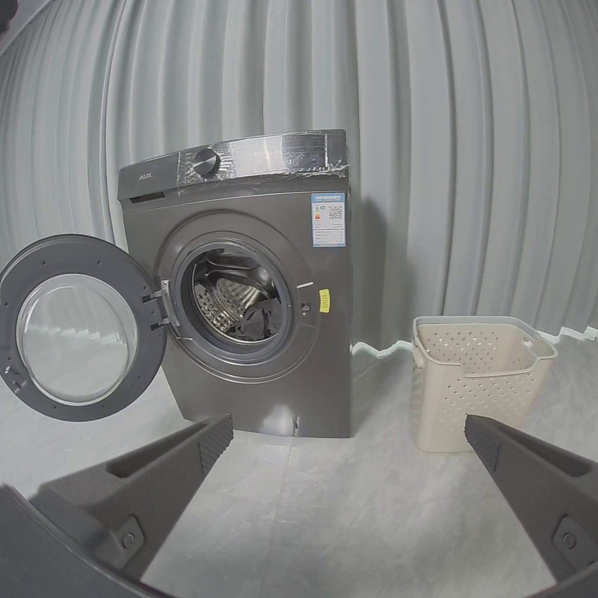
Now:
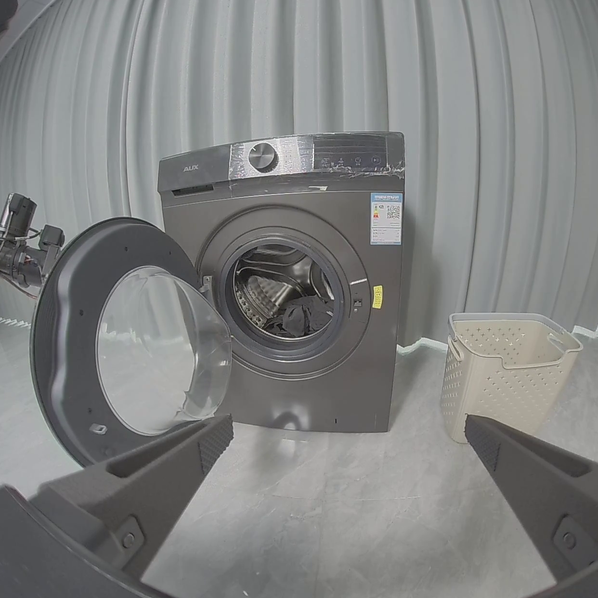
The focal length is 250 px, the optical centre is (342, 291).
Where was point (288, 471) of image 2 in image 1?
[247, 474]
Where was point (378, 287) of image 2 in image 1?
[324, 290]
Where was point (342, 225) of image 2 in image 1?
[285, 228]
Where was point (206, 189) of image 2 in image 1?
[158, 197]
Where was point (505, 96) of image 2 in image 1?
[482, 89]
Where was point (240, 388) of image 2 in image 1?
[202, 390]
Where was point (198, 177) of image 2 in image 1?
[151, 185]
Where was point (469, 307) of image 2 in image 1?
[446, 310]
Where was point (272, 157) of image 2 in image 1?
[214, 162]
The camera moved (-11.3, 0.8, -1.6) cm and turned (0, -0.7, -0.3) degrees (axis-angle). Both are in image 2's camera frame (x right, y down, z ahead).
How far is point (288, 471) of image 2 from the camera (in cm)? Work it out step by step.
Same point in image 1: (247, 474)
Lens distortion: too large to triangulate
Estimated depth ≈ 61.3 cm
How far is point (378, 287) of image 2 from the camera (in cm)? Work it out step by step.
Same point in image 1: (324, 290)
Lens distortion: small
Without the rotation = (324, 290) rotated by (0, 0.7, 0.3) degrees = (327, 290)
Disparity in x = 327 - 378 = -51 px
Pixels from centre = 327 - 342 = -15 px
Depth = (focal length * move right - pixels from centre * move ahead) / disparity = (250 * (-11.3) - (-15) * (-1.6)) / (-51) = (-2825 - 24) / (-51) = -2849 / (-51) = 55.9 cm
